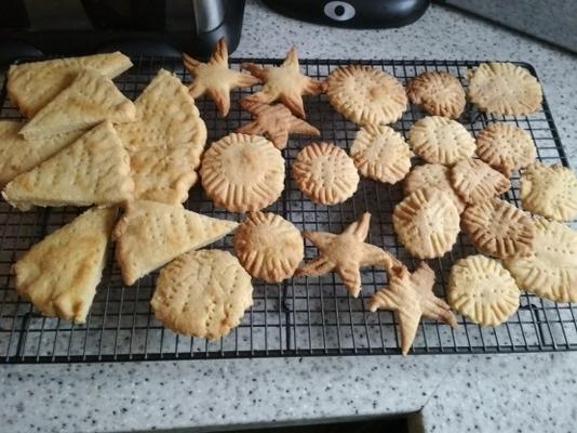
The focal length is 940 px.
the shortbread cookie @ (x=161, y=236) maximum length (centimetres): 9.7
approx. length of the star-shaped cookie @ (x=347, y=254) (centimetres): 8.0
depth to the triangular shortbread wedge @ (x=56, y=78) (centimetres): 80.5
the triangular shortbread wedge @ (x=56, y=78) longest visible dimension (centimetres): 10.7
